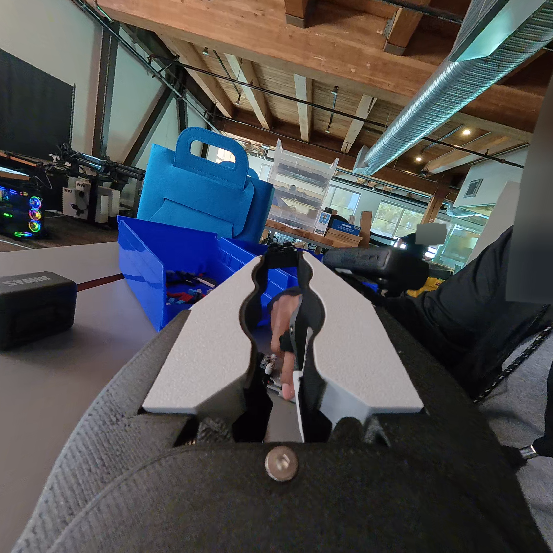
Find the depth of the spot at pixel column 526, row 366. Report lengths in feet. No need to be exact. 1 ft.
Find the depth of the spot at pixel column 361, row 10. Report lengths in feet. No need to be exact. 10 ft.
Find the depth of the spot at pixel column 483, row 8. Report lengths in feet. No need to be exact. 5 ft.
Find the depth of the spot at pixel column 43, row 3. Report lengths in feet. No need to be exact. 11 ft.
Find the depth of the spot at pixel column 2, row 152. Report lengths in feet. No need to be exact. 9 ft.
